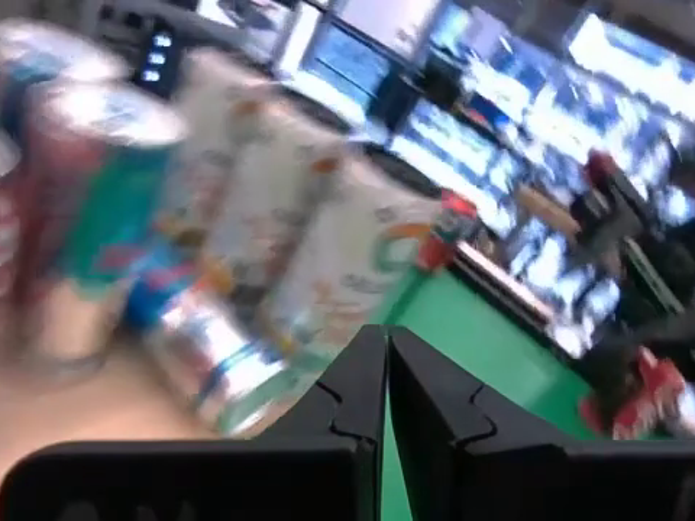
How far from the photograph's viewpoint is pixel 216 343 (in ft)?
0.80

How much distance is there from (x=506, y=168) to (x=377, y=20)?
1.42 meters

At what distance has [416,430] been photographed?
0.260 feet

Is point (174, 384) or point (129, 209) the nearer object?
point (129, 209)

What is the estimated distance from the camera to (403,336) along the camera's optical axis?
98mm

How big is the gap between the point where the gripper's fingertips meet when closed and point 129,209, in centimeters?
13.1

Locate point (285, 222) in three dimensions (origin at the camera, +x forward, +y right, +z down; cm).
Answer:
(26.8, -3.5, -2.2)

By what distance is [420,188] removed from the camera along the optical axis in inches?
9.43

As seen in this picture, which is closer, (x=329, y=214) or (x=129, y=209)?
(x=129, y=209)

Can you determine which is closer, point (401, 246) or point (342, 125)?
point (401, 246)

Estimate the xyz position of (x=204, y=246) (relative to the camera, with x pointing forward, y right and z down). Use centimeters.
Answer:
(30.6, -9.3, -0.9)

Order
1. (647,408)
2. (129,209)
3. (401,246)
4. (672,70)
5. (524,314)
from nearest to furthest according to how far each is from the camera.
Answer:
(129,209) < (401,246) < (647,408) < (524,314) < (672,70)

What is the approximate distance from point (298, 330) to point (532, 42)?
3.60 metres

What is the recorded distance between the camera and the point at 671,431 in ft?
2.10

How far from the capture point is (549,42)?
320.9 cm

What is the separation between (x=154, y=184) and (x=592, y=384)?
2.184 feet

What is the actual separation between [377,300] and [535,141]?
3455 mm

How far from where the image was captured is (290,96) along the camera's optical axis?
27.7 cm

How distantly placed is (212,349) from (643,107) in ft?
11.95

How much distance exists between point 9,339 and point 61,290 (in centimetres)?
6.1

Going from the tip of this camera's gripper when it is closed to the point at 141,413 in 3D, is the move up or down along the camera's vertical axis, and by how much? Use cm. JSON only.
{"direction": "down", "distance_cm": 5.8}

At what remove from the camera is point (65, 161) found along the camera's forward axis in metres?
0.17

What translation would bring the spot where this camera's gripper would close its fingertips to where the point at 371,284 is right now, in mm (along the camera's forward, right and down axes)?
(132, 4, -8)

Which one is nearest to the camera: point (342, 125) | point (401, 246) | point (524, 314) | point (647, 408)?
point (401, 246)

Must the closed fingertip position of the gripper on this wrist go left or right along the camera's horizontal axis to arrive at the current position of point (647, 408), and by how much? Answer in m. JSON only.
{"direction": "right", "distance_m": 0.332}

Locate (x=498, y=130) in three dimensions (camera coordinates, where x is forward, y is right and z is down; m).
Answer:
(3.399, 1.091, -0.934)

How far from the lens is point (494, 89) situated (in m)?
3.36
